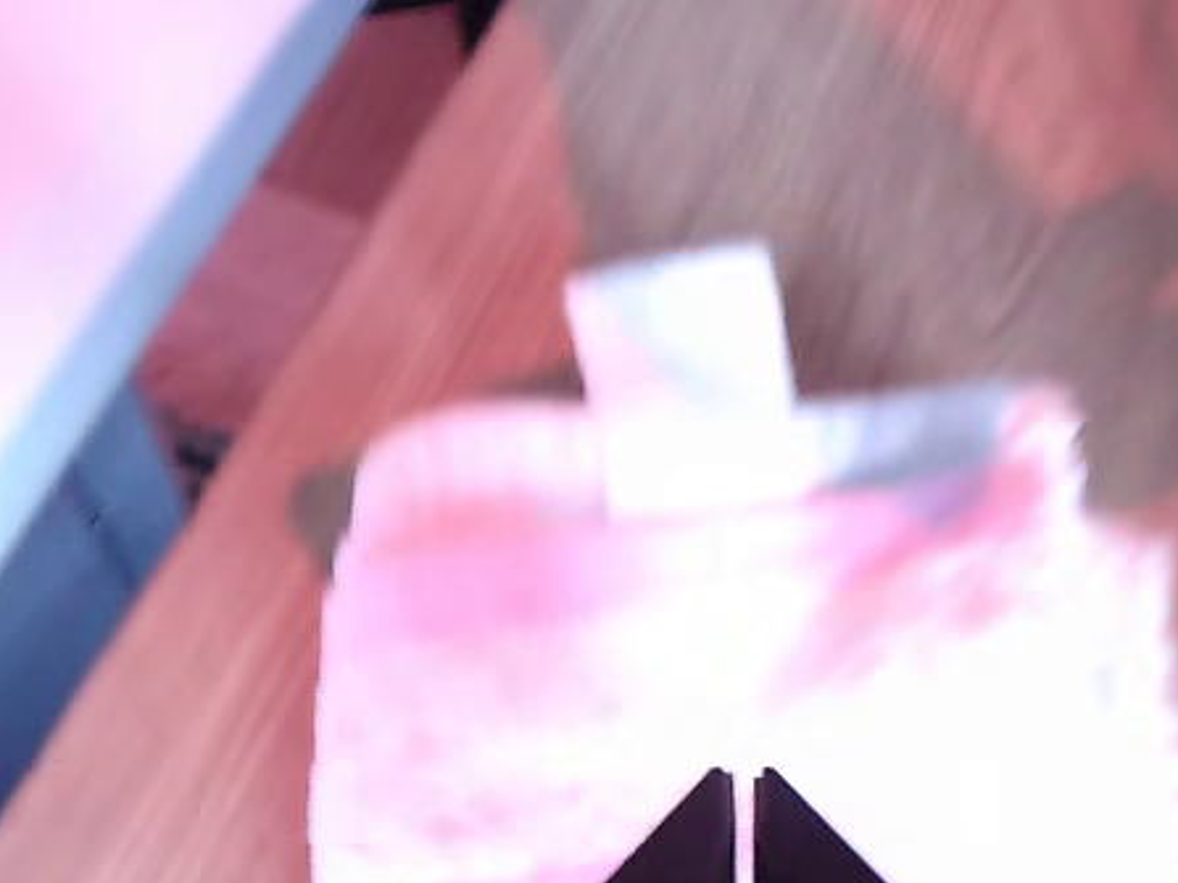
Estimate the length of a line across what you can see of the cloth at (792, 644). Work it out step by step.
Real size ≈ 14.4 cm
Edges: (326, 641), (1175, 647)
Apparent size = √((1175 − 326)² + (647 − 641)²) = 849 px
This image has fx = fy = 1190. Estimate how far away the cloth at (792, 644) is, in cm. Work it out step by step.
Depth = focal length × real size / apparent size = 1190 × 14.4 / 849 = 20.2 cm
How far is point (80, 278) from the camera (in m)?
0.229
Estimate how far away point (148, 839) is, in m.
0.178
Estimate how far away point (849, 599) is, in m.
0.204
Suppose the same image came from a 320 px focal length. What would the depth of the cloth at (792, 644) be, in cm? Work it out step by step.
Depth = focal length × real size / apparent size = 320 × 14.4 / 849 = 5.4 cm
